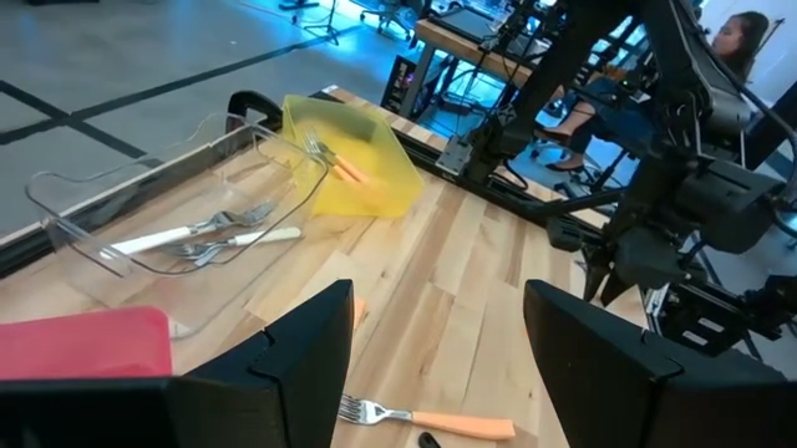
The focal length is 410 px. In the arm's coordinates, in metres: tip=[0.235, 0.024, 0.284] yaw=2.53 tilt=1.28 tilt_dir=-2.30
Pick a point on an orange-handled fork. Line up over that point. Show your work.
Orange-handled fork: pixel (361, 411)
Spot straight below the gripper: below the picture
Offset right in the picture ≈ 0.055 m
Offset up in the picture ≈ 0.123 m
Picture right, in the arm's axes = (cos(yaw), sin(yaw)) = (cos(2.53), sin(2.53)) = (-0.819, 0.574)
Picture up, in the arm's axes = (-sin(yaw), cos(yaw)) = (-0.574, -0.819)
Move = offset right * picture right + offset up * picture up = 0.055 * (-0.819, 0.574) + 0.123 * (-0.574, -0.819) = (-0.116, -0.069) m
Goal = tip + move = (0.235, 0.024) + (-0.116, -0.069) = (0.119, -0.045) m
Length of the move = sqrt((-0.116)^2 + (-0.069)^2) = 0.135 m
Already lined up (within 0.02 m)? 0.135 >= 0.02, so no
